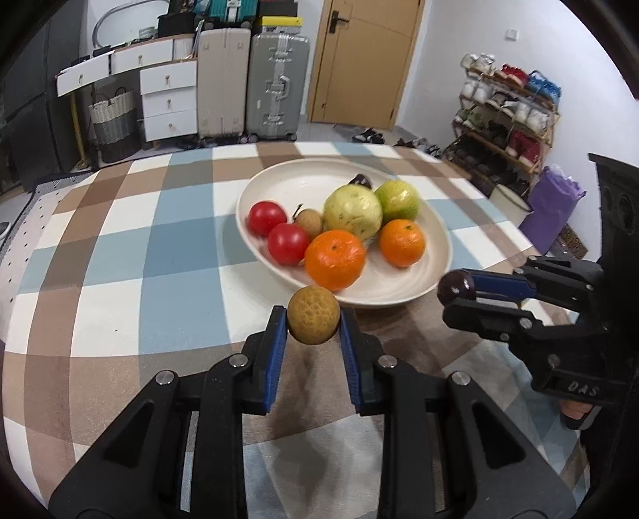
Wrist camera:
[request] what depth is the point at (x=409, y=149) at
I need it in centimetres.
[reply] It's roughly 58.4 centimetres from the lens.
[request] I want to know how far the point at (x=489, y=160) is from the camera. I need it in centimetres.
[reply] Roughly 153.2 centimetres.
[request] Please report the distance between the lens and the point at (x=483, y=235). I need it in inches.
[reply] Depth: 13.9 inches.
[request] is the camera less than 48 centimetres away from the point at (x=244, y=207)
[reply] yes
